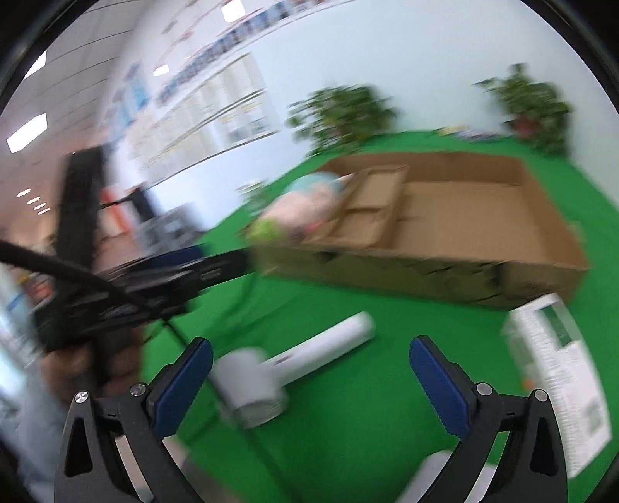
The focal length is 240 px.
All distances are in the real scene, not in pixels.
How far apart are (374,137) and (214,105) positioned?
159.3 centimetres

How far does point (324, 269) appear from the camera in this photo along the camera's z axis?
0.299m

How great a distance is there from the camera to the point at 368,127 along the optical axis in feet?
3.316

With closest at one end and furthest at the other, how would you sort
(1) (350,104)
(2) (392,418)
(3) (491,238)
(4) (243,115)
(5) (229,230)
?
(2) (392,418) → (3) (491,238) → (5) (229,230) → (1) (350,104) → (4) (243,115)

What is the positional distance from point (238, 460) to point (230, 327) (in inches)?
7.16

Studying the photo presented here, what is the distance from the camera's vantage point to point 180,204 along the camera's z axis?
3.129 m

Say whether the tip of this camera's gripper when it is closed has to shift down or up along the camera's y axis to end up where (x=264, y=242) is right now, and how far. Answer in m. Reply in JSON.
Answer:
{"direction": "up", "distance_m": 0.068}

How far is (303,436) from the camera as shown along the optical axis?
180 millimetres

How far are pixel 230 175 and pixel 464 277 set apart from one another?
2.383m

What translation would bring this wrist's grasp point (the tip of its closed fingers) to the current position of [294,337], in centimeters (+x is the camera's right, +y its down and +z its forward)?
(-1.8, 5.0, 14.5)

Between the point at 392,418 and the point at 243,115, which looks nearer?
the point at 392,418

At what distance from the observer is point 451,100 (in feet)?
2.752

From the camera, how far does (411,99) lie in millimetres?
958

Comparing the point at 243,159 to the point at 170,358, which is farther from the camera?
the point at 243,159

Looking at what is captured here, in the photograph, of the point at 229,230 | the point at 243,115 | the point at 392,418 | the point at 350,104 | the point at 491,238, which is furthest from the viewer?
the point at 243,115

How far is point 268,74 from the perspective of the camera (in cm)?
126.0

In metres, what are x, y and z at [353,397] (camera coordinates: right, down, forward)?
(0.043, 0.126, 0.199)

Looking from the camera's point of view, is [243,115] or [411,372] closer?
[411,372]

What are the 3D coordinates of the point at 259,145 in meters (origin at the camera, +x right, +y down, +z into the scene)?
(-0.411, -0.994, 1.777)

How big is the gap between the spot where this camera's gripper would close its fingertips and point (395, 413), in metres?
0.131

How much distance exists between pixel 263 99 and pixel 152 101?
2014mm

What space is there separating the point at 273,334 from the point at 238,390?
111mm

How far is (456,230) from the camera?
0.328 meters

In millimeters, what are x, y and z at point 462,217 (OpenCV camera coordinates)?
(268, -83, 346)

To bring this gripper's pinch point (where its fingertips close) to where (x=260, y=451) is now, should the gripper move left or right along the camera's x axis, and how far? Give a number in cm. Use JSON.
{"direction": "left", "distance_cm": 4.8}

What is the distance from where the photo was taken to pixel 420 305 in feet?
0.826

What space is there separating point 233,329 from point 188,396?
0.237 m
